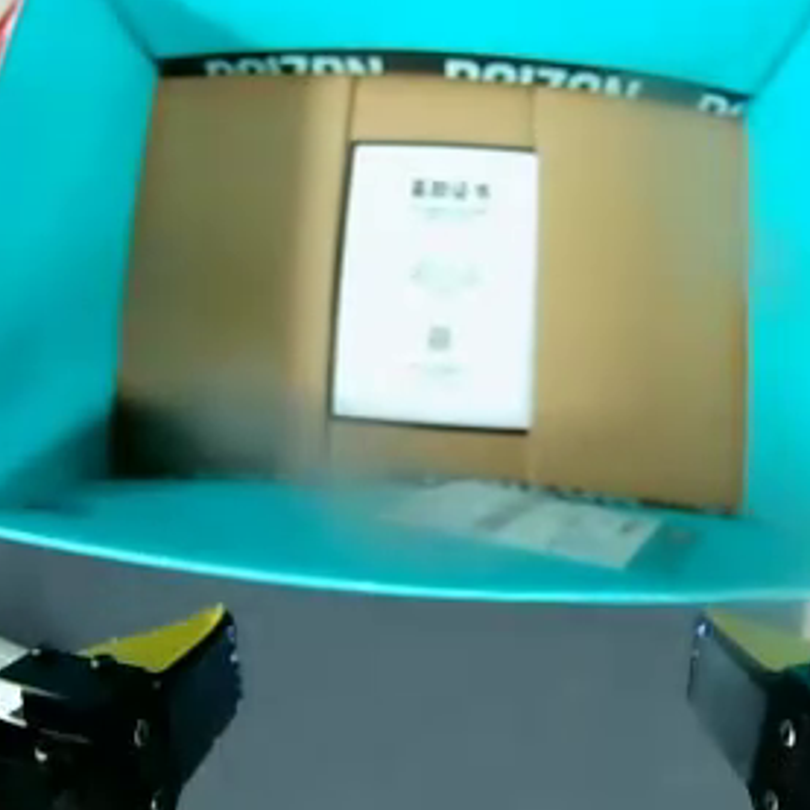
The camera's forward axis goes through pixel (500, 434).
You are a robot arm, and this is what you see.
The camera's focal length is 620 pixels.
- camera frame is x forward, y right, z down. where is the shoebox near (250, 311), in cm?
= (34.2, -12.8, -5.5)
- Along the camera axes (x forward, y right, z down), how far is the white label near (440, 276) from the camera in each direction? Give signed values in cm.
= (34.5, -1.7, -7.3)
